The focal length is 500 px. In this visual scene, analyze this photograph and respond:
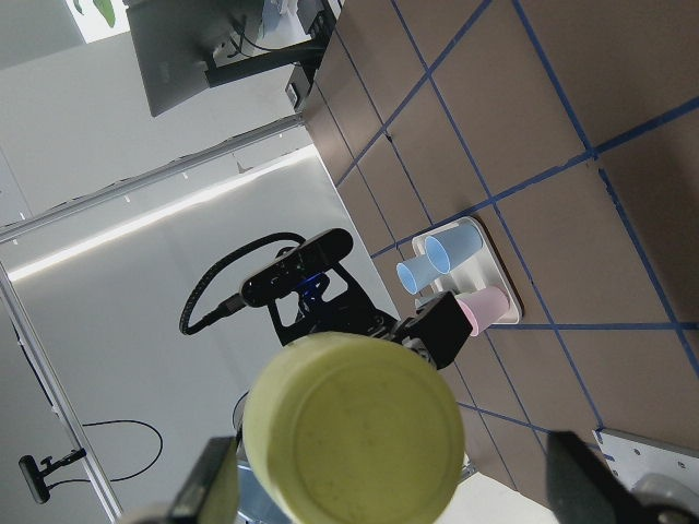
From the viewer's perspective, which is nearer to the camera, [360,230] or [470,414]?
[470,414]

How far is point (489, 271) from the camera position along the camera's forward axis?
95.7 centimetres

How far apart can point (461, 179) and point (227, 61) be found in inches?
27.83

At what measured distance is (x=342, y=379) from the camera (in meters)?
0.14

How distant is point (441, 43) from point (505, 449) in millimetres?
995

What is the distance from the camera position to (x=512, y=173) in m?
0.78

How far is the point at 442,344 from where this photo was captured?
0.25 metres

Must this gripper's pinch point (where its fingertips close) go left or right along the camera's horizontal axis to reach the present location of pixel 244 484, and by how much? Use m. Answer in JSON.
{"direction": "left", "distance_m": 0.102}

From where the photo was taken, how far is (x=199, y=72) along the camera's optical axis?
1.22m

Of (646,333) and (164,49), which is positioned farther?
(164,49)

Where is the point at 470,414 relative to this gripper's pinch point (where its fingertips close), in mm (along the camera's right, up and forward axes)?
(306, -372, 1240)

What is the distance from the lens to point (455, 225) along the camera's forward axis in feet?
3.23

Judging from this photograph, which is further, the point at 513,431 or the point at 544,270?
the point at 513,431

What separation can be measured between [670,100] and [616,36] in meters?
0.09

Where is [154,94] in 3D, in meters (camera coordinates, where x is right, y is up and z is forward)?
(-0.476, 0.389, 1.193)

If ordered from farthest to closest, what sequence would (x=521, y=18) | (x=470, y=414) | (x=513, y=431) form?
(x=470, y=414)
(x=513, y=431)
(x=521, y=18)

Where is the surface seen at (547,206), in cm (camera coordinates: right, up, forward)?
(28.0, 7.6, 73.8)

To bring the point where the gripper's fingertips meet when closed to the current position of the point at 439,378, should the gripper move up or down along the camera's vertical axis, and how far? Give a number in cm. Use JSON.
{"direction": "up", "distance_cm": 2.4}

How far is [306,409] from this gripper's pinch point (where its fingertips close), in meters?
0.04

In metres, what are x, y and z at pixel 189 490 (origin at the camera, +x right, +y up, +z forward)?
(-0.038, -0.053, 0.116)

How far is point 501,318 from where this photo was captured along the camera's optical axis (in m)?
0.99

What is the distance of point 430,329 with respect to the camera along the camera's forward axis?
0.833ft

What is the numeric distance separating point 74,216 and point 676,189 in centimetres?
157.0

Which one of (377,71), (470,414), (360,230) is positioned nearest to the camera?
(377,71)

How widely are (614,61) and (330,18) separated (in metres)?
0.78

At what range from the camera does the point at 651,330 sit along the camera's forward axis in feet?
2.18

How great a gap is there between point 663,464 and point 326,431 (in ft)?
2.64
